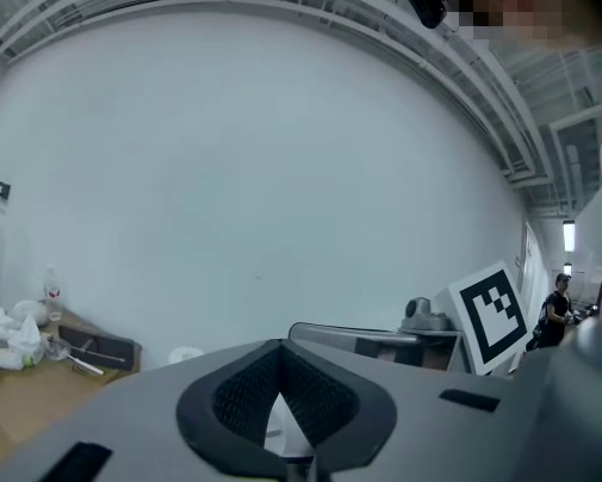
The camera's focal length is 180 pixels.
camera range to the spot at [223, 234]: 22.7 inches
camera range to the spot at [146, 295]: 19.2 inches
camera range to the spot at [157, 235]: 20.1 inches
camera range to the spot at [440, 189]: 35.0 inches
